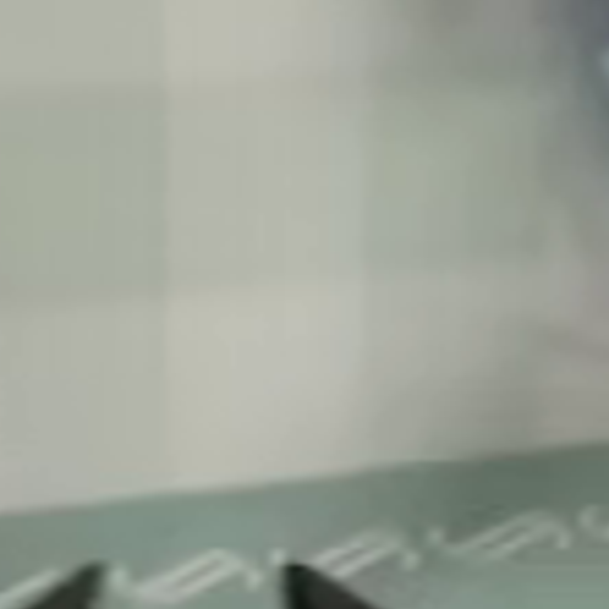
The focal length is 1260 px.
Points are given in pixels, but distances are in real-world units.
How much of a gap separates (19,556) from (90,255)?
71 mm

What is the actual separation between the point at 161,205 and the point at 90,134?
0.02m

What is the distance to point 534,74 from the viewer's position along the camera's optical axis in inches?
10.66

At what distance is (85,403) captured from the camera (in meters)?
0.27

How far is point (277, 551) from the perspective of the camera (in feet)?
0.95

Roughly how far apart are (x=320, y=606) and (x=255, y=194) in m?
0.11

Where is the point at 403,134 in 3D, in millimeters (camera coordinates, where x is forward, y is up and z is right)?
(268, 36, 20)

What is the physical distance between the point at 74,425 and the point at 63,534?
2.6cm

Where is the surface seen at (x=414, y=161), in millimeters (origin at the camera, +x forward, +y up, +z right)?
(270, 30, 23)

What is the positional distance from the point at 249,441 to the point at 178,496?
2.0 centimetres

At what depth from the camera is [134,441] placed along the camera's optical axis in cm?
27.3

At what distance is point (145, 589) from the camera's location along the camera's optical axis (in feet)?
0.93

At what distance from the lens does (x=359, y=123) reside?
10.43 inches

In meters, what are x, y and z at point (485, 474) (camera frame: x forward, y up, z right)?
(0.296, -0.040, 0.042)

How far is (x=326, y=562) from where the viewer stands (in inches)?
11.50

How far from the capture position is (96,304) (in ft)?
0.86

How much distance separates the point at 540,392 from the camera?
0.29m

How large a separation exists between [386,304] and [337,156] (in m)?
0.04
